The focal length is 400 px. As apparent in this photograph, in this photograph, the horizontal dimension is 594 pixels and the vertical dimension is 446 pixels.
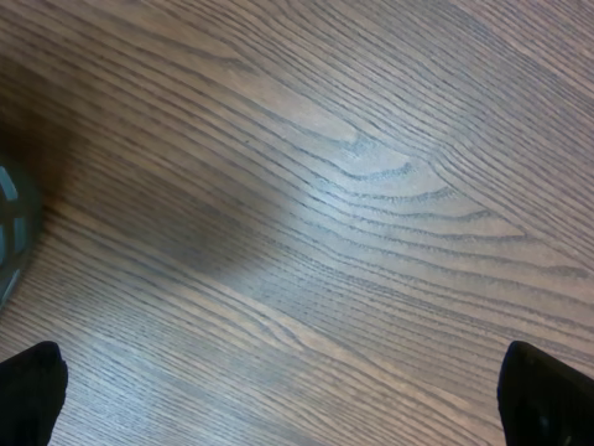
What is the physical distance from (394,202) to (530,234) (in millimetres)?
96

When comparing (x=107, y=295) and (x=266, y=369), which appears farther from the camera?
(x=266, y=369)

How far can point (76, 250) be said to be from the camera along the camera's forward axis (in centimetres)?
23.1

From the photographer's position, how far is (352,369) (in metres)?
0.274

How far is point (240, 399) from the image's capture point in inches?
10.45

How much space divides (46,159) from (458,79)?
248 millimetres

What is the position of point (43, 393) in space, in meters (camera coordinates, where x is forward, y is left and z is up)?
(0.079, 0.053, -0.036)

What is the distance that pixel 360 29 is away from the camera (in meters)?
0.236

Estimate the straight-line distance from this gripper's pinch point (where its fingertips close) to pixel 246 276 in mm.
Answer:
158

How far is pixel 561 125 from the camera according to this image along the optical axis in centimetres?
26.5

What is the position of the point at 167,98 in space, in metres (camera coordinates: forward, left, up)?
(0.225, 0.074, 0.071)

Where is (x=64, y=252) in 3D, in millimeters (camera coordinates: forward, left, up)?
(230, 140, -18)

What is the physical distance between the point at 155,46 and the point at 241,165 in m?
0.082

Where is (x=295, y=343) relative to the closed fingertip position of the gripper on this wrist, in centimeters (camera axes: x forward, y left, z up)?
(16.9, -0.8, -4.5)

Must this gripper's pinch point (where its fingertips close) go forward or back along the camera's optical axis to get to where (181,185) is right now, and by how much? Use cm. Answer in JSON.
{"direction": "forward", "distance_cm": 14.0}

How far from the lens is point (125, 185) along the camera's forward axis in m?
0.229

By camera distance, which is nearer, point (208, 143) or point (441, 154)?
point (208, 143)

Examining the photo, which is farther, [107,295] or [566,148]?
[566,148]

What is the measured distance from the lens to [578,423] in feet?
0.234

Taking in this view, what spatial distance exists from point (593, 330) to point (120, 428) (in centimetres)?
33.1

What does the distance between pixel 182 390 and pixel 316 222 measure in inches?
5.55

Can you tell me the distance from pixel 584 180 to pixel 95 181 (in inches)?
12.09

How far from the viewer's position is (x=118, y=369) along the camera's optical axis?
0.816ft

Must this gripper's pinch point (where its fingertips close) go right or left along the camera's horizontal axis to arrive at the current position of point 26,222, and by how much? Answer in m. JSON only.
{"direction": "left", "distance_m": 0.124}

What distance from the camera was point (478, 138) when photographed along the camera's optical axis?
258 millimetres
